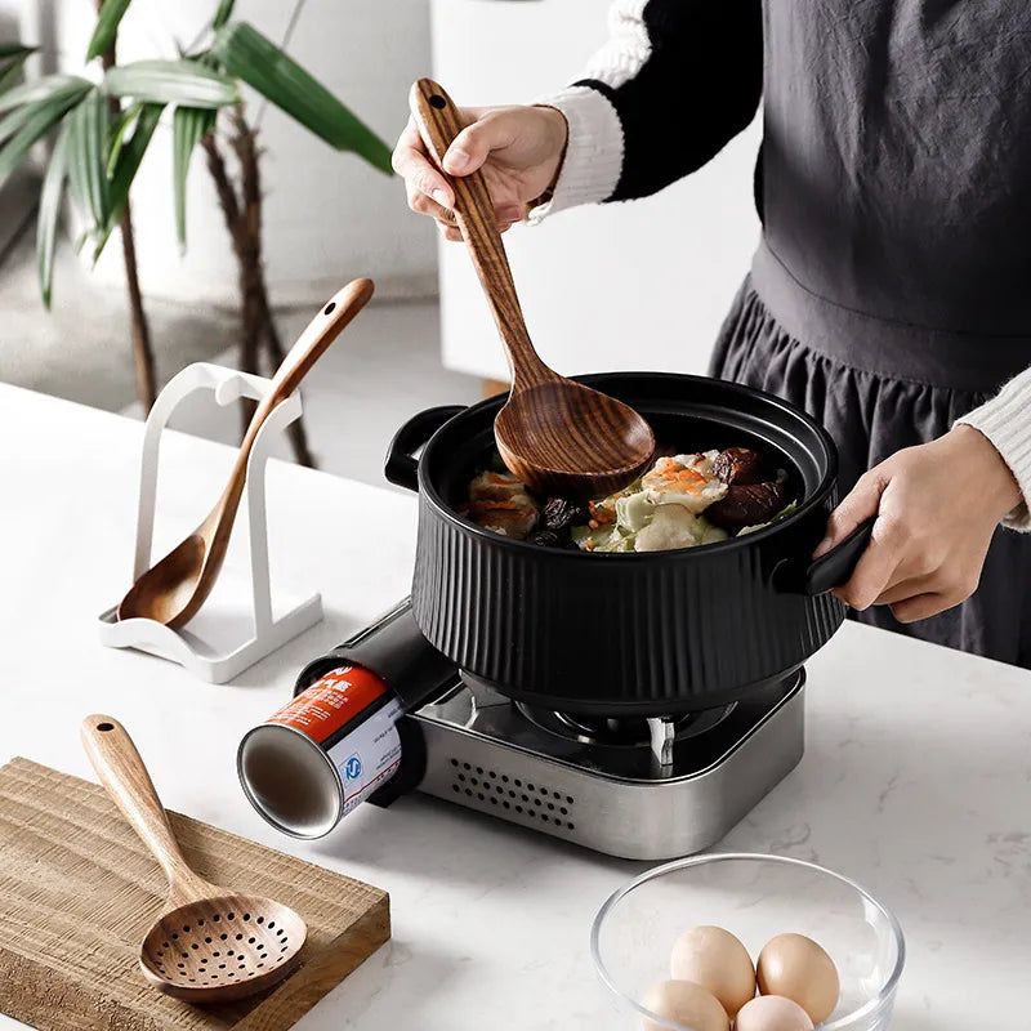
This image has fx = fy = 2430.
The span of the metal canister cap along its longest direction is 7cm.
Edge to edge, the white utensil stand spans 12cm.
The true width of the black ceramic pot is 22cm.
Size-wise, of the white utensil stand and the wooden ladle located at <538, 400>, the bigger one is the wooden ladle.
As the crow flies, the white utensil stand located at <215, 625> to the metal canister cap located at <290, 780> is 20cm.
